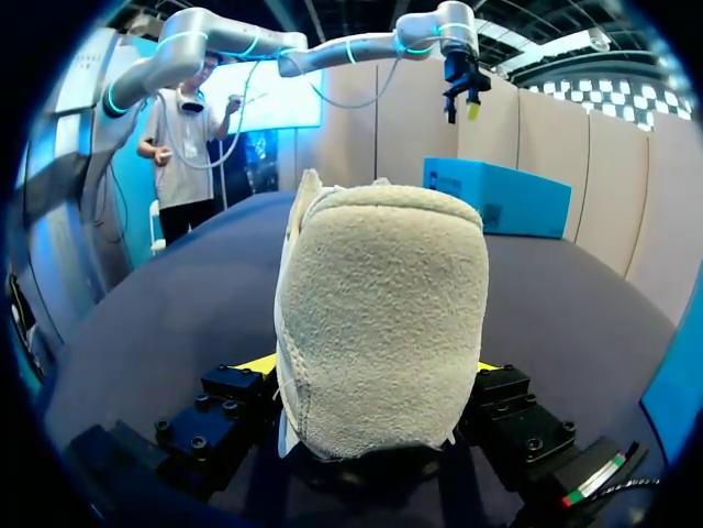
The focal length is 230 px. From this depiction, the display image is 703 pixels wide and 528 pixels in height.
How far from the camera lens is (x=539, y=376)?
125mm

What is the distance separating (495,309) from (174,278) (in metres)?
0.405

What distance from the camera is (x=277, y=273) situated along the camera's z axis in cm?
26.6

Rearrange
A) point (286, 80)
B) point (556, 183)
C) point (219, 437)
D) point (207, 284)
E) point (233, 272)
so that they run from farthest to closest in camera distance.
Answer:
1. point (286, 80)
2. point (556, 183)
3. point (233, 272)
4. point (207, 284)
5. point (219, 437)

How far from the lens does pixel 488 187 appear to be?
0.375 meters

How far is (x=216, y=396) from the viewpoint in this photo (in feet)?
0.196

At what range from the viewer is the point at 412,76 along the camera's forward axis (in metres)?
1.380

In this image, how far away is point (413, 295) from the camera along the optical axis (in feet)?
0.184

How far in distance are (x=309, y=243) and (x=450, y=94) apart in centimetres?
60.0

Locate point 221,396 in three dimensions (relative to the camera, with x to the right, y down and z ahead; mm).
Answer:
(-51, 44, 61)

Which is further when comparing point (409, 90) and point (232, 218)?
point (409, 90)

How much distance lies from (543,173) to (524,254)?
2.134 metres

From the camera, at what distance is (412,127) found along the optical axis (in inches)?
62.61

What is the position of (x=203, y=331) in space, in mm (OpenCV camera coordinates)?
(-147, 55, 166)

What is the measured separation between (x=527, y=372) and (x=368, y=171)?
1.931 metres

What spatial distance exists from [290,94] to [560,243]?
78.25 inches

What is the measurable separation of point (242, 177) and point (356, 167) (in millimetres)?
1058

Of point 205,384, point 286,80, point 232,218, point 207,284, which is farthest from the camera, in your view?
point 286,80

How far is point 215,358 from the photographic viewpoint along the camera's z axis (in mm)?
143

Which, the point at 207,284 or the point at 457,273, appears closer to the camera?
the point at 457,273

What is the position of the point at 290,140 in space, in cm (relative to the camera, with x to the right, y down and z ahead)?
(-67.3, -115.2, 173.7)

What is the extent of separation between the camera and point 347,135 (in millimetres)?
1714

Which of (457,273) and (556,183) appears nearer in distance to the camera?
(457,273)
